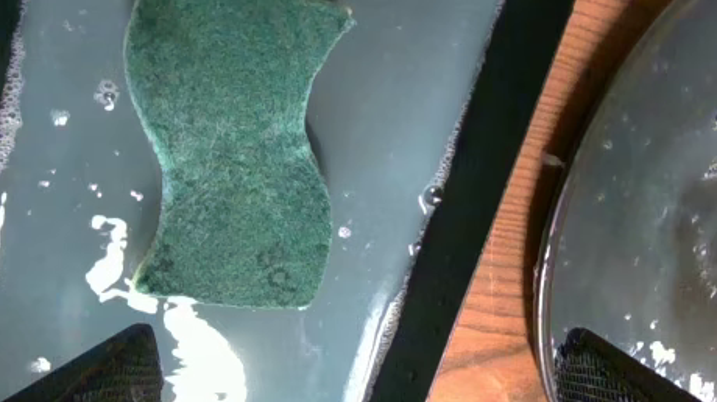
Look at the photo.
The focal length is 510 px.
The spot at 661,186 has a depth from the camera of 0.265 m.
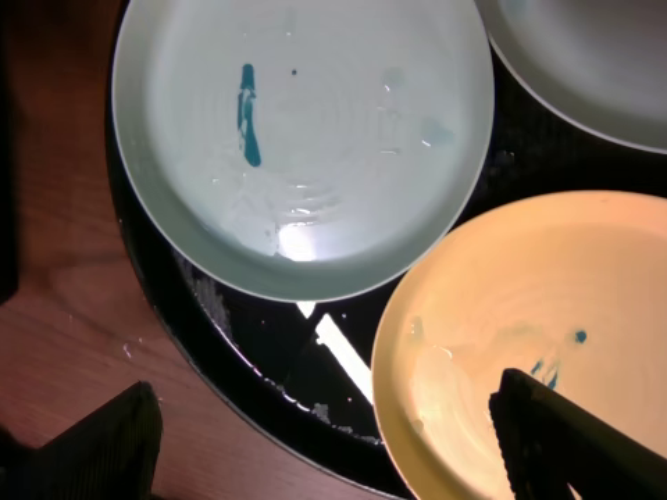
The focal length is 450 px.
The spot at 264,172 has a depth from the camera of 0.235 m.
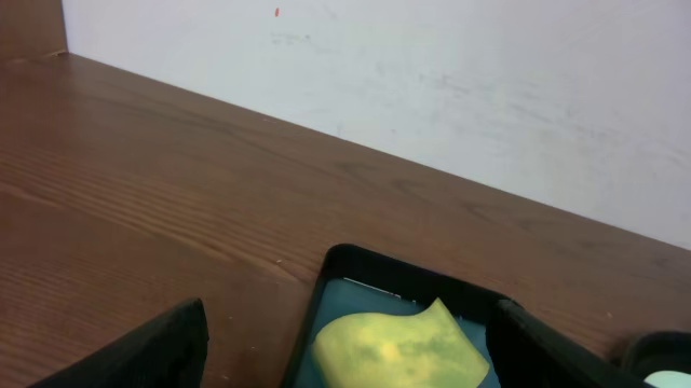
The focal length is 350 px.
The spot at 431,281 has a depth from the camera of 0.309 m.
